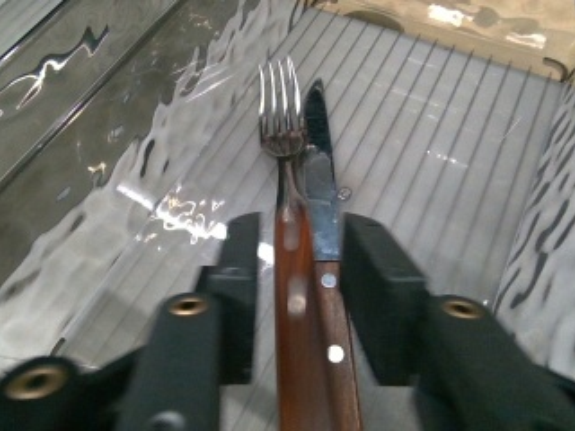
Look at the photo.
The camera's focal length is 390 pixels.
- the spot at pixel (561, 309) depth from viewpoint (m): 0.119
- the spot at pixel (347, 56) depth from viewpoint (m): 0.225
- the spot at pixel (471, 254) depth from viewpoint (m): 0.175
